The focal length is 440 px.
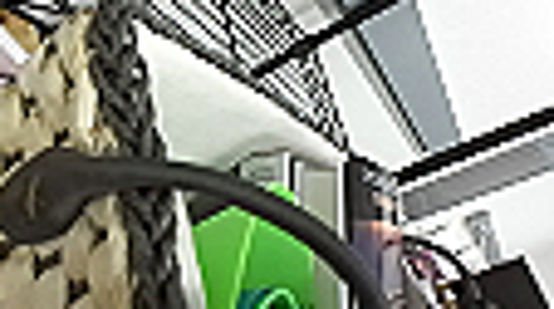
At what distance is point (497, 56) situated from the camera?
1108 mm

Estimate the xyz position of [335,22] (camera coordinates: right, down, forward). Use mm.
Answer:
(111, -249, 822)

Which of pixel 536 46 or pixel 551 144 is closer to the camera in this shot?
pixel 536 46

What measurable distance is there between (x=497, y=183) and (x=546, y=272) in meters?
2.85

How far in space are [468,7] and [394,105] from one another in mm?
349

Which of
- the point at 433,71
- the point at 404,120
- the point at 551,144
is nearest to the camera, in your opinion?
the point at 433,71

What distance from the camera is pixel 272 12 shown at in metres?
0.82

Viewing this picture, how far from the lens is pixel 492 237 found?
8.905 feet

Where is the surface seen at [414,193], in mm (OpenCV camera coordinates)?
(616, 175, 1947)

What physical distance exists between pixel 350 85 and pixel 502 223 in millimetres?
2303

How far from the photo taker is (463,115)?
134.2cm

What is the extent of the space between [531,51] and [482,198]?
51.99 inches

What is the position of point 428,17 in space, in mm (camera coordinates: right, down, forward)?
(327, -295, 930)

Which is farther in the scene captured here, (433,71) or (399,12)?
(433,71)

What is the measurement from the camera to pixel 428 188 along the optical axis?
6.348 ft

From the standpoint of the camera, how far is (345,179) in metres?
0.36

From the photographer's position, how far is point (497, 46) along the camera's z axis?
106.9cm

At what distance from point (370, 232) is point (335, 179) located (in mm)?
52

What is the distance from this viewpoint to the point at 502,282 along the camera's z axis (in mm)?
1964

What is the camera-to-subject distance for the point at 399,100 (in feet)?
3.76

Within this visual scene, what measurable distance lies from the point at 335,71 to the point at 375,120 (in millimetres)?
317

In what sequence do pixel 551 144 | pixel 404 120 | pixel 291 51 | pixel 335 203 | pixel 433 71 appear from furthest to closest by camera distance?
pixel 551 144 → pixel 404 120 → pixel 433 71 → pixel 291 51 → pixel 335 203
